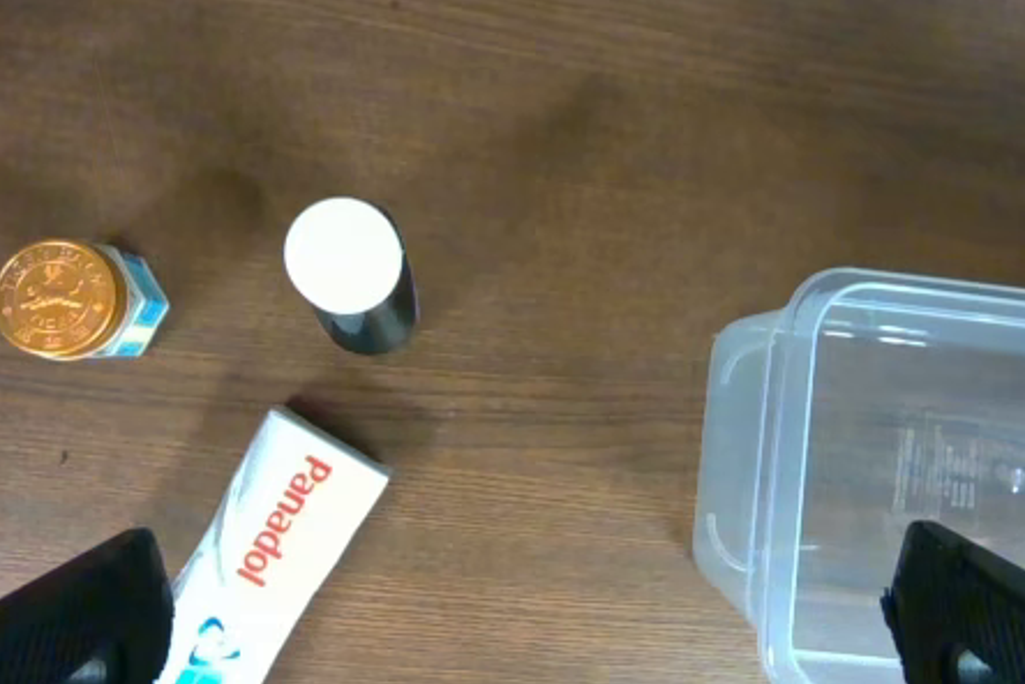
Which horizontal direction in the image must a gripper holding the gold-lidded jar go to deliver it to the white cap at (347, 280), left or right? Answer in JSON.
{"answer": "right"}

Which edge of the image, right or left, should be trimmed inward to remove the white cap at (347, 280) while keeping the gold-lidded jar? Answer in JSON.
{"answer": "right"}

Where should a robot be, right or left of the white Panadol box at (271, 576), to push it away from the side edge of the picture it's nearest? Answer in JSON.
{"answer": "left"}

